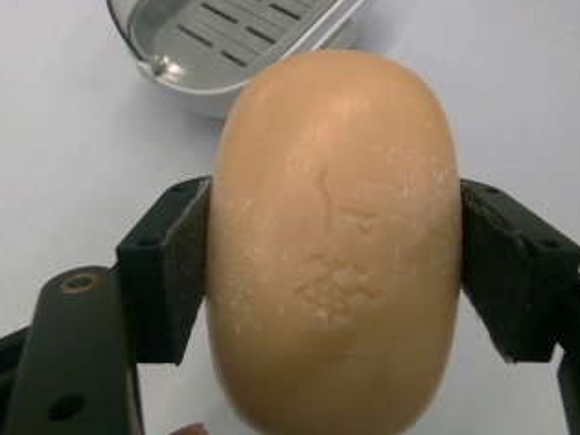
Tell me how far into the scene the surface at x=245, y=48 sits, measured from the camera.
Answer:
18.1 cm
How far is the dish near x=229, y=41 from me, looking through this camera?
Answer:
18.4 cm
Straight-line distance, the surface at x=339, y=406 to the dish near x=229, y=41?
Answer:
16.2 cm
Find the depth of the surface at x=339, y=406.
Answer:
7.9 cm
Need to know the nearer one: the surface at x=161, y=399 or the surface at x=394, y=242.
Answer:
the surface at x=394, y=242
